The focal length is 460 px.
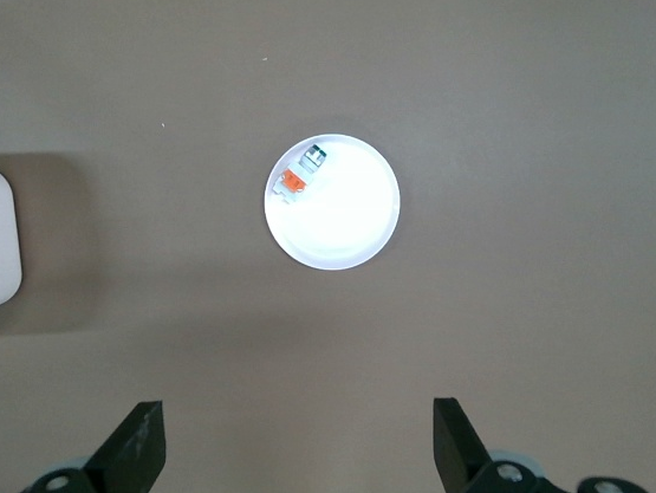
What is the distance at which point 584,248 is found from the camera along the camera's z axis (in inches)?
25.28

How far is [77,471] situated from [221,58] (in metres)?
0.605

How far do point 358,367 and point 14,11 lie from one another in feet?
2.256

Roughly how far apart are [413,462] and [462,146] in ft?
1.530

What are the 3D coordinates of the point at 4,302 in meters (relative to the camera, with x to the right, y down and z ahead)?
(-0.470, 0.081, 0.659)

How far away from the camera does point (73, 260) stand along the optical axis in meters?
0.653

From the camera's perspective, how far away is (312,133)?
0.630 meters

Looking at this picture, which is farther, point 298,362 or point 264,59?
point 298,362

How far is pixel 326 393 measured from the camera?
2.193 ft

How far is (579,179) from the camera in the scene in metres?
0.632

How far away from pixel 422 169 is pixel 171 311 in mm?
409

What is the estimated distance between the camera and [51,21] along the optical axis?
2.032ft

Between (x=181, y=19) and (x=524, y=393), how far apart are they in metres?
0.716

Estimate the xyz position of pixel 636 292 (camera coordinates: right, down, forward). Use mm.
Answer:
(441, 66, 647)

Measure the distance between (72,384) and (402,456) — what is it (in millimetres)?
499

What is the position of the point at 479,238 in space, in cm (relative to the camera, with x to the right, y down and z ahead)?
(21.3, -1.2, 64.2)

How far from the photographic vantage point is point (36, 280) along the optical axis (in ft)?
2.155

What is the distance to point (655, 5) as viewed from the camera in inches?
23.90

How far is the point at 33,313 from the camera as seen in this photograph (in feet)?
2.171
